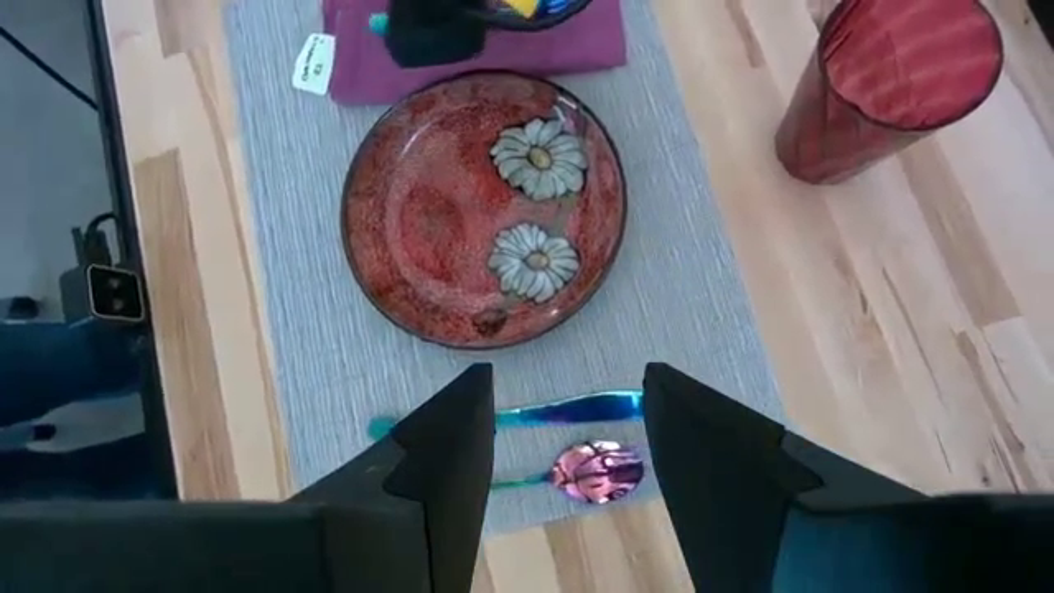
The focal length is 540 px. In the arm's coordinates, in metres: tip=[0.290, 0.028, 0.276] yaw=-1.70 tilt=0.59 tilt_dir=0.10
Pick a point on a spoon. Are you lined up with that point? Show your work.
Spoon: at (596, 470)
Spot straight below the gripper: (595, 405)
Gap right in the image ≈ 0.000 m
Gap up in the image ≈ -0.044 m
Image right, in the arm's axes = (cos(yaw), sin(yaw)) = (cos(-1.70), sin(-1.70)) = (-0.129, -0.992)
Image up, in the arm's axes = (-sin(yaw), cos(yaw)) = (0.992, -0.129)
Move = gap right × image right + gap up × image up = 0.000 × (-0.129, -0.992) + (-0.044) × (0.992, -0.129) = (-0.044, 0.006) m
Target = tip + move = (0.290, 0.028) + (-0.044, 0.006) = (0.246, 0.034) m
Distance to move = √((-0.044)² + 0.006²) = 0.044 m
Lined up (within 0.02 m)? 0.044 ≥ 0.02, so no
